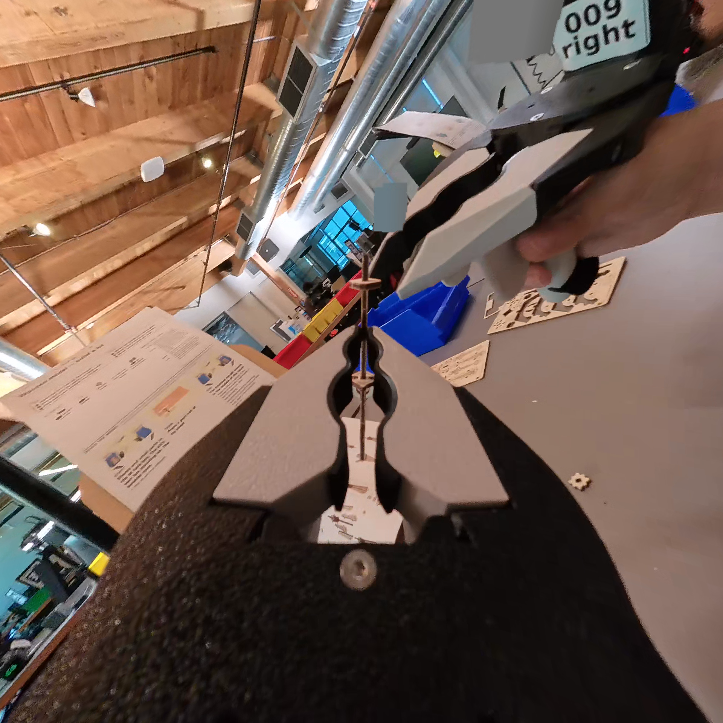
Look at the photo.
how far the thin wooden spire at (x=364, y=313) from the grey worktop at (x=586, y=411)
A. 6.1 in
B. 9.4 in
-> B
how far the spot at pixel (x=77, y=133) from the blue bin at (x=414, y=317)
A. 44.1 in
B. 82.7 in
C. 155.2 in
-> C
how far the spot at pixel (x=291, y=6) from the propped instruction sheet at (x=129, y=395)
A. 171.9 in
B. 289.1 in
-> A
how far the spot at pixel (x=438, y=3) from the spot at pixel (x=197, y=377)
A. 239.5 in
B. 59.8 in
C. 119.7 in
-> A
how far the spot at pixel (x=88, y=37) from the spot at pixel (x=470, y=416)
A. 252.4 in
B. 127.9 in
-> B
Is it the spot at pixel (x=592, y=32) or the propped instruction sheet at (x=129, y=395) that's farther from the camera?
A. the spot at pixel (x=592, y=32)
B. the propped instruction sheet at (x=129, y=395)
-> B
